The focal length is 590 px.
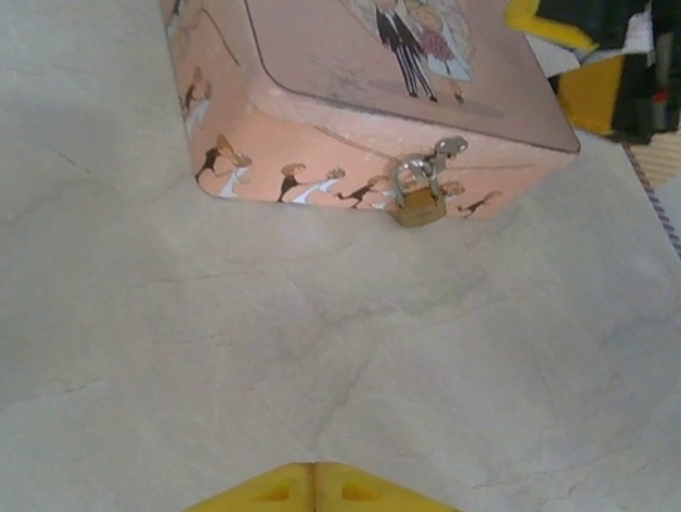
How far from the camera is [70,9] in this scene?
32.5 cm

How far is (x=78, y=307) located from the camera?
0.811 feet

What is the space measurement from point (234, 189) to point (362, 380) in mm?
124

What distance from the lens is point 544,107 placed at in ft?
1.31

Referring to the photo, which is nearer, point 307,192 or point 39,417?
point 39,417

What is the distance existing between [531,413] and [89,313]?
0.28m

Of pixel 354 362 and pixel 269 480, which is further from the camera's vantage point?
pixel 354 362

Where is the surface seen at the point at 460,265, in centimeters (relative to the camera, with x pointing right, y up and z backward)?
(8.2, -0.7, -40.9)

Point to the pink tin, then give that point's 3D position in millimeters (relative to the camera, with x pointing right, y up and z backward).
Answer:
(348, 58), at (4, 99, -298)

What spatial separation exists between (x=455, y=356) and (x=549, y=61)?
0.46 meters

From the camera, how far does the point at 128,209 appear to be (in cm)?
28.5

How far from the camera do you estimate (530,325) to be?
42.0 cm

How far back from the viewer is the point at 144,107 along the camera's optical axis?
321mm

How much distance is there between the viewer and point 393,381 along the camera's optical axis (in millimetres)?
326

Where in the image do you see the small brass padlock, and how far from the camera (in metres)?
[415,200], 0.371 metres

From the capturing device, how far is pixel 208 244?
30.1cm

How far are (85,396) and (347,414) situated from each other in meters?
0.13

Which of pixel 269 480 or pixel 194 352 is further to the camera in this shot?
pixel 194 352

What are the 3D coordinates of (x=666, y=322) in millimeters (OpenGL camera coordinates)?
(293, -60, -536)
